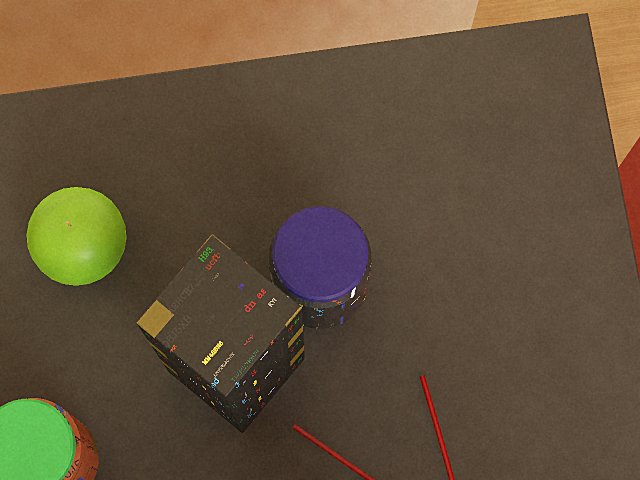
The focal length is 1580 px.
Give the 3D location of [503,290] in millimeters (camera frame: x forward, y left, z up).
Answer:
(1273, -148, -41)

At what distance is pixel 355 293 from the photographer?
1174 mm

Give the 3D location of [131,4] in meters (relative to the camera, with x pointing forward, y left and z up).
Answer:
(1.821, 0.217, 0.271)

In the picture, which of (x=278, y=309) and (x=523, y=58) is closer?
(x=278, y=309)

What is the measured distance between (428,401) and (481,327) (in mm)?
74

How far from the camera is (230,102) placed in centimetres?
130.8

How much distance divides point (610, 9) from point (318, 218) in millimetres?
1237

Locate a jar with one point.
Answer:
(321, 264)

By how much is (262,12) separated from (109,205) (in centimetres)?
72.2

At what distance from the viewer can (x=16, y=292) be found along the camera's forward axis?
50.10 inches

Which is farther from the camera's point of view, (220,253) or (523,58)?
(523,58)

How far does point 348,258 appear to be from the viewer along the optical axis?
116.0cm

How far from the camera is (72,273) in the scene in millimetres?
1221

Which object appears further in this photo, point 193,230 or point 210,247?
point 193,230

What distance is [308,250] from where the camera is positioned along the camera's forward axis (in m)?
1.16

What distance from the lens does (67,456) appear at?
1124 millimetres

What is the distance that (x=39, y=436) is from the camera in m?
1.13

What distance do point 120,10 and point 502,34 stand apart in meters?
0.65
